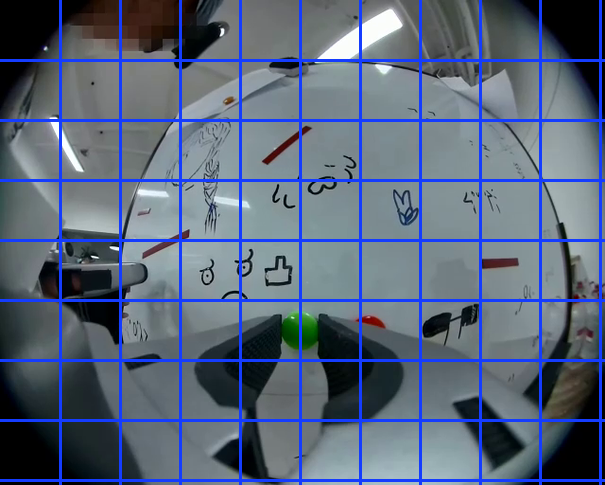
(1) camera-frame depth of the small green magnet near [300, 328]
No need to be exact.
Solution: about 100 millimeters
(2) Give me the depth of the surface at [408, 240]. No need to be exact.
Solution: about 108 millimeters
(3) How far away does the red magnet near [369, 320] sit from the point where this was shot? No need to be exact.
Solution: about 98 millimeters
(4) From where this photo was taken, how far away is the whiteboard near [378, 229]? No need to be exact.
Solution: about 115 millimeters
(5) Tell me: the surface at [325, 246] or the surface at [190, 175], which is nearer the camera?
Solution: the surface at [325, 246]
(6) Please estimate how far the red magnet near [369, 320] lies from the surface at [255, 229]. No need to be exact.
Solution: about 127 millimeters
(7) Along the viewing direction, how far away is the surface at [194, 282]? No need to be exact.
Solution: about 131 millimeters
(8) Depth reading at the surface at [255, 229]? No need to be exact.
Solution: about 133 millimeters
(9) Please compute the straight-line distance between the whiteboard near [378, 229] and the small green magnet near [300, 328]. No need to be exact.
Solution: about 104 millimeters
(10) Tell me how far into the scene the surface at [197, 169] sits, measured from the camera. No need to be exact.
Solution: about 176 millimeters
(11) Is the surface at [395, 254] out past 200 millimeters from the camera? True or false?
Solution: false
